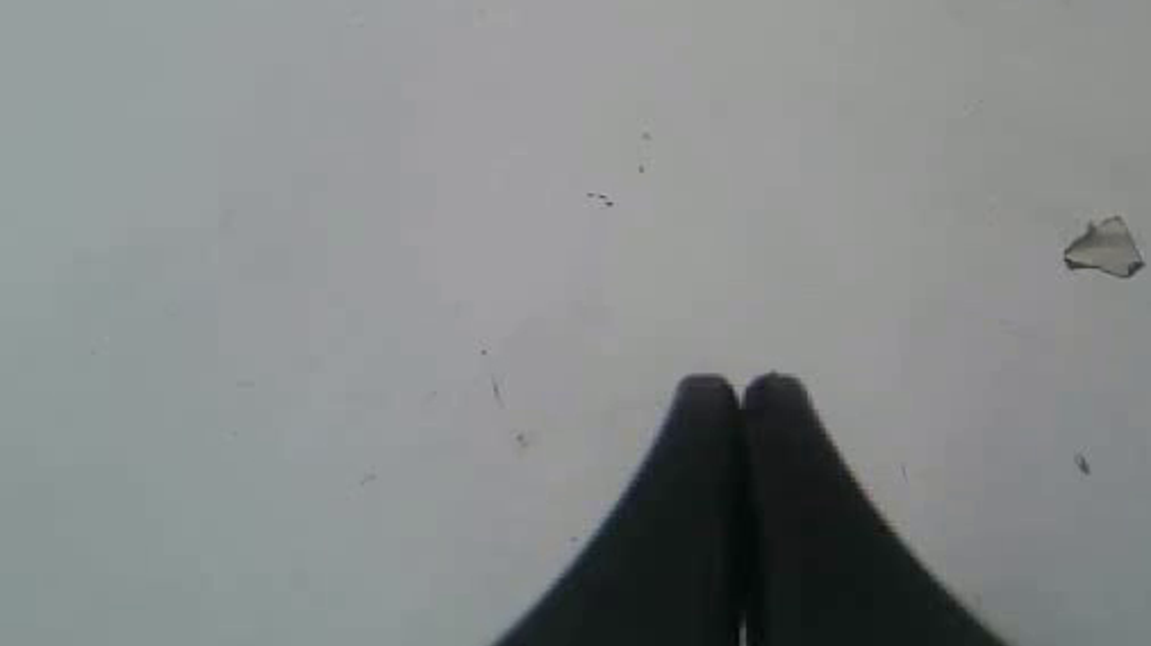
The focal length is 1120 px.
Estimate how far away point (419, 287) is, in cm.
30.6
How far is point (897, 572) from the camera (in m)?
0.08
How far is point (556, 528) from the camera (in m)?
0.25
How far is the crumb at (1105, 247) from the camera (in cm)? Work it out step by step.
Real span ≈ 1.9 cm
Opposite edges: (1067, 247), (1138, 247)
Span in pixels = 1138 - 1067 = 71 px
Distance = focal length * real span / span in pixels = 1120 * 1.9 / 71 = 30.0 cm
